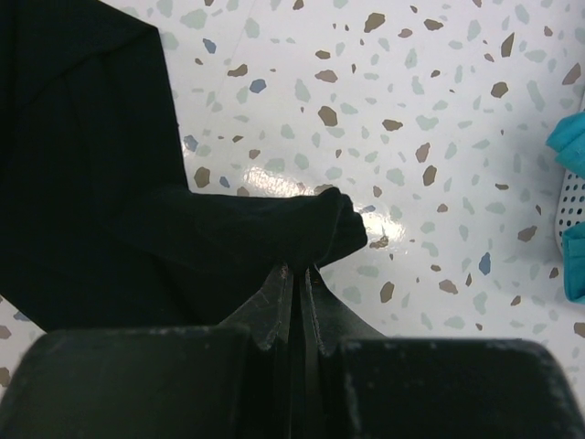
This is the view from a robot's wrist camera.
The spot at pixel (x=48, y=184) and the spot at pixel (x=505, y=17) differ in depth, and the closer of them is the spot at pixel (x=48, y=184).
The distance from the spot at pixel (x=505, y=17) to the spot at pixel (x=48, y=184) is 0.452 m.
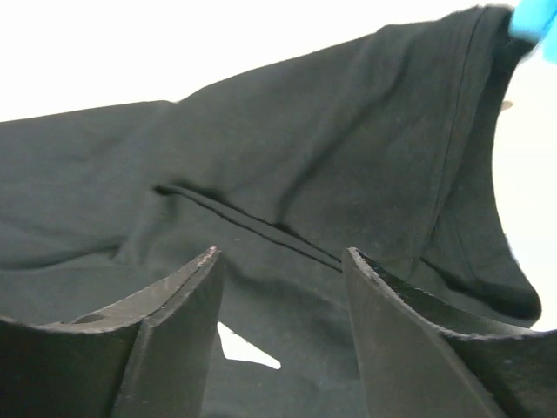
The spot at pixel (x=317, y=77) and the spot at pixel (x=111, y=131) differ in depth, and the closer of them is the spot at pixel (x=317, y=77).
The distance from the spot at pixel (x=111, y=131) to the spot at pixel (x=241, y=157) is 0.099 m.
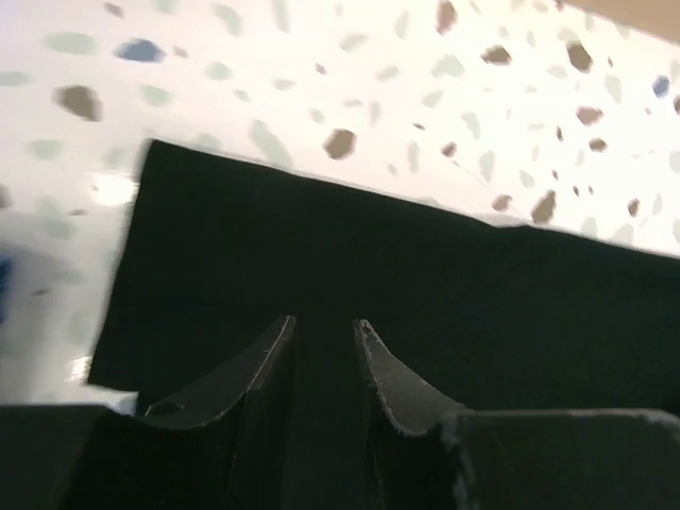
The spot at pixel (x=193, y=116) and the spot at pixel (x=459, y=374) differ in depth, and the closer of them is the spot at pixel (x=193, y=116).
The distance from the spot at pixel (x=532, y=363) to the spot at pixel (x=239, y=197) is 0.207 m.
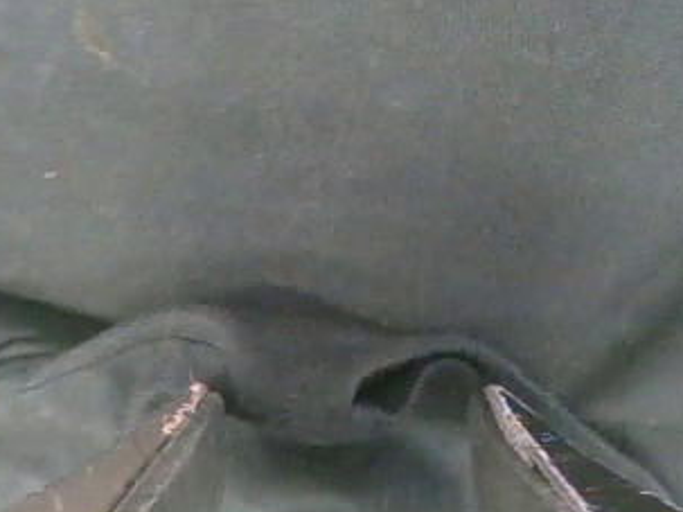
The spot at pixel (x=19, y=224) and the spot at pixel (x=336, y=68) differ in depth, and the closer of them is the spot at pixel (x=336, y=68).
The distance from the spot at pixel (x=445, y=39) to the spot at pixel (x=19, y=224) is 0.089 m.
